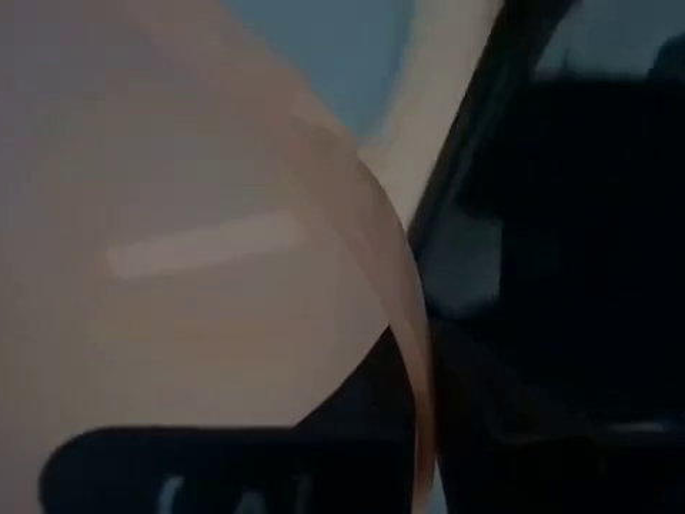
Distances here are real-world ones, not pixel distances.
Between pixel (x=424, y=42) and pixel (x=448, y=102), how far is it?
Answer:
3.9 centimeters.
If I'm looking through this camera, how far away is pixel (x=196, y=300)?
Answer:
16.5 centimeters.
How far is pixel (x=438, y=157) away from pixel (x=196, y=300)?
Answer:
18.8 centimeters.
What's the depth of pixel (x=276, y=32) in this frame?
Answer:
27.0 centimeters.
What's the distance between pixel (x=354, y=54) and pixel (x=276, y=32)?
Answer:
4.6 centimeters.
